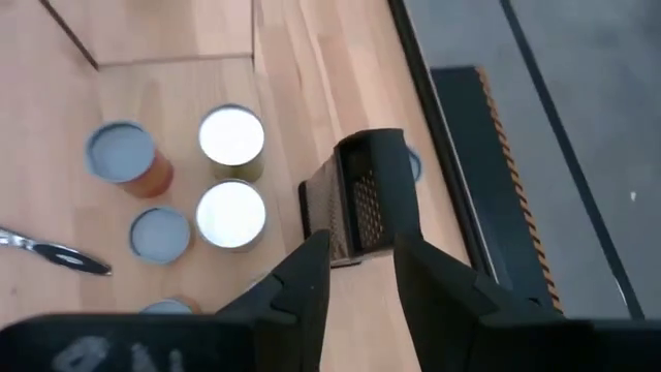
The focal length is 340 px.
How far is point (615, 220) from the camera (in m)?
1.649
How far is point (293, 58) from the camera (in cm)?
53.7
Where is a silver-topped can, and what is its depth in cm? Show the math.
Pixel: (230, 125)
Edges: (198, 140), (264, 144)
Size in pixels = sqrt((264 - 198)^2 + (144 - 140)^2) = 66 px
Actual size ≈ 6.5 cm
Distance from the camera = focal length * actual size / size in pixels = 340 * 6.5 / 66 = 33.5 cm
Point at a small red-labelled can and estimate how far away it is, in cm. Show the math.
Pixel: (127, 161)
Edges: (91, 136), (171, 178)
Size in pixels = sqrt((171 - 91)^2 + (178 - 136)^2) = 90 px
Actual size ≈ 9.2 cm
Distance from the camera = focal length * actual size / size in pixels = 340 * 9.2 / 90 = 34.8 cm
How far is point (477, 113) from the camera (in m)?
1.567
